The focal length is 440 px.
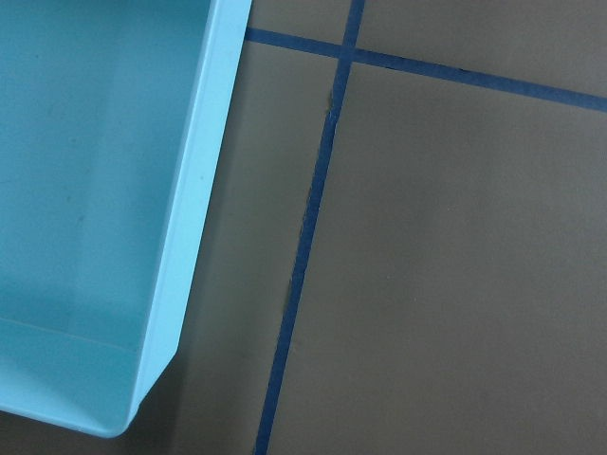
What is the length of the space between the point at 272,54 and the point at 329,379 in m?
0.257

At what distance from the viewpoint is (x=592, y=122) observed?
12.95 inches

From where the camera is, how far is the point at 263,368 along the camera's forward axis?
346 millimetres

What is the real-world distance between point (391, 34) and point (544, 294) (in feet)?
0.756

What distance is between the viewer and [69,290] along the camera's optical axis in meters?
0.349

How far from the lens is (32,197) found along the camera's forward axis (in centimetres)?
34.8

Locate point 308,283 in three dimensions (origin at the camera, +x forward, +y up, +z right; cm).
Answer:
(34.2, -4.5, 0.3)

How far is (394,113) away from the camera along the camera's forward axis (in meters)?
0.335

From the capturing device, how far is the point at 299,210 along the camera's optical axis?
34.1cm

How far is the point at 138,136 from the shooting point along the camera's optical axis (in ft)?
1.124

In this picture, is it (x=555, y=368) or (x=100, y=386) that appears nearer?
(x=100, y=386)

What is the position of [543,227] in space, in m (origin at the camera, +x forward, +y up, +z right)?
(0.333, -0.001, 0.182)

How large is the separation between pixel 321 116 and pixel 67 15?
0.214m

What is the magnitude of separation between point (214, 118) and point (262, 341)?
0.569 ft

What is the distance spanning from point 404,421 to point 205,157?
0.819 ft

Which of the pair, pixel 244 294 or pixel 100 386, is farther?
pixel 244 294

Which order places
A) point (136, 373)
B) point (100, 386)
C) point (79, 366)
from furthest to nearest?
point (79, 366) > point (100, 386) > point (136, 373)

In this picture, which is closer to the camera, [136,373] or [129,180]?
[136,373]

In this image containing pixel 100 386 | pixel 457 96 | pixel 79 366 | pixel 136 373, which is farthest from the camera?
pixel 457 96

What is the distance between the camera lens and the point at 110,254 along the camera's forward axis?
346 millimetres

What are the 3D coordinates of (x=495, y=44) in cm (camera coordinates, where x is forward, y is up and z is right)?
(33.0, 13.8, 14.4)

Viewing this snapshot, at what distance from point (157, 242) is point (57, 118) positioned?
126 millimetres

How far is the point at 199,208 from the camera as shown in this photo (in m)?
0.310
